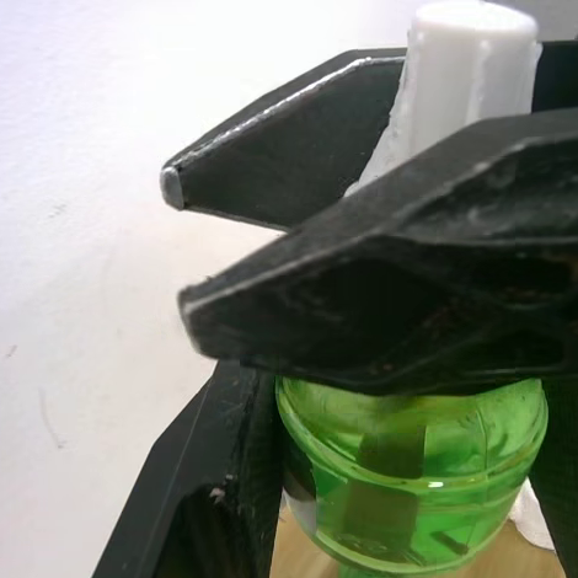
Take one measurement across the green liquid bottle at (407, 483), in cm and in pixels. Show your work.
Real size ≈ 3.4 cm
Opposite edges: (286, 483), (520, 484)
Size in pixels = √((520 - 286)² + (484 - 483)²) = 234 px
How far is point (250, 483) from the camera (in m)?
0.06
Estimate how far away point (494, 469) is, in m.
0.06
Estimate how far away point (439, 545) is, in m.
0.07
